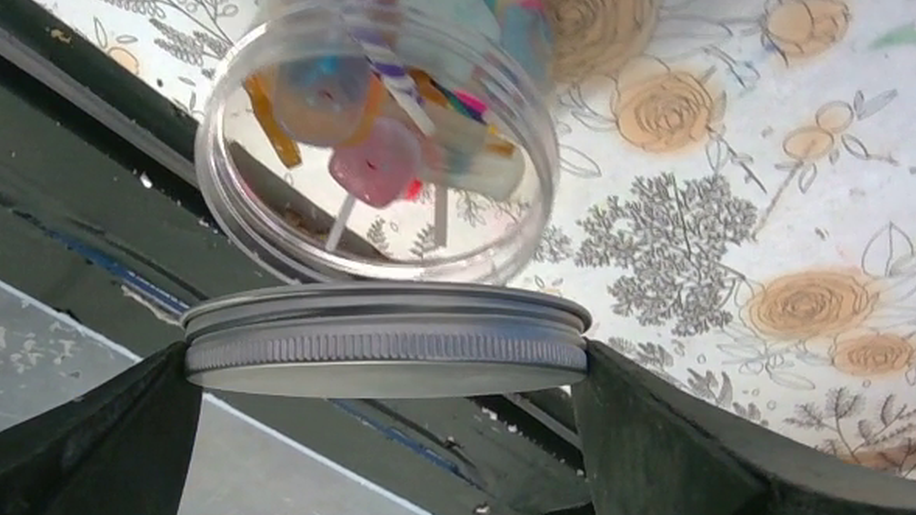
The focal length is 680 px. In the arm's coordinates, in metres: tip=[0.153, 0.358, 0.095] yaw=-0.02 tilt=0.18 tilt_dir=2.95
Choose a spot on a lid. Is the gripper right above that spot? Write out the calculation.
Lid: pixel (380, 341)
Spot straight below the gripper: (438, 116)
Error right in the image ≈ 0.004 m
Error up in the image ≈ 0.037 m (as if seen from straight overhead; perspective puts the point's pixel below the landing spot)
Image right, in the arm's axes = (cos(yaw), sin(yaw)) = (cos(-0.02), sin(-0.02)) = (1.000, -0.020)
Image up, in the arm's axes = (-sin(yaw), cos(yaw)) = (0.020, 1.000)
Move = error right × image right + error up × image up = 0.004 × (1.000, -0.020) + 0.037 × (0.020, 1.000) = (0.005, 0.037) m
New position = tip + move = (0.153, 0.358) + (0.005, 0.037) = (0.158, 0.395) m
Length of the move = √(0.005² + 0.037²) = 0.037 m
Lined up (within 0.02 m)? 0.037 ≥ 0.02, so no
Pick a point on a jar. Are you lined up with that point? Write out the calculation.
Jar: pixel (375, 143)
Spot straight below the gripper: (438, 116)
Error right in the image ≈ -0.010 m
Error up in the image ≈ 0.022 m (as if seen from straight overhead; perspective puts the point's pixel below the landing spot)
Image right, in the arm's axes = (cos(yaw), sin(yaw)) = (cos(-0.02), sin(-0.02)) = (1.000, -0.020)
Image up, in the arm's axes = (-sin(yaw), cos(yaw)) = (0.020, 1.000)
Move = error right × image right + error up × image up = -0.010 × (1.000, -0.020) + 0.022 × (0.020, 1.000) = (-0.010, 0.022) m
New position = tip + move = (0.153, 0.358) + (-0.010, 0.022) = (0.143, 0.380) m
Length of the move = √((-0.010)² + 0.022²) = 0.024 m
Lined up (within 0.02 m)? 0.024 ≥ 0.02, so no
